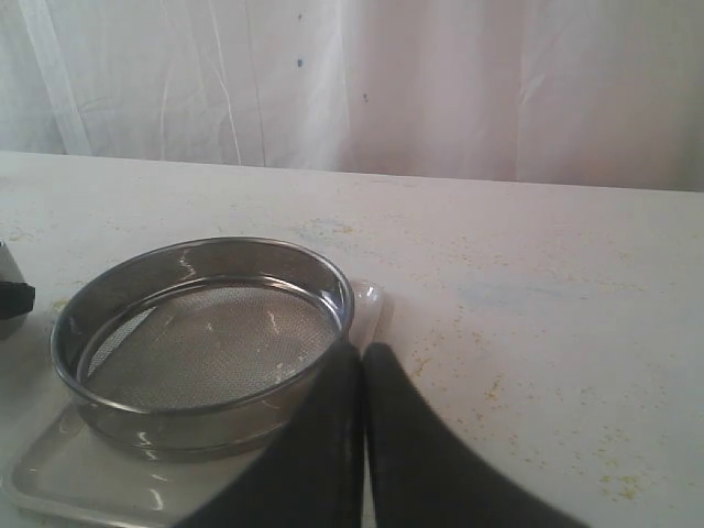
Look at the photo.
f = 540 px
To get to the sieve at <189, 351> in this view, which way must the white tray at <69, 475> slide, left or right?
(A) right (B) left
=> (A)
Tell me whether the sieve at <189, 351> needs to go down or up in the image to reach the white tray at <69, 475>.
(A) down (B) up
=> (A)
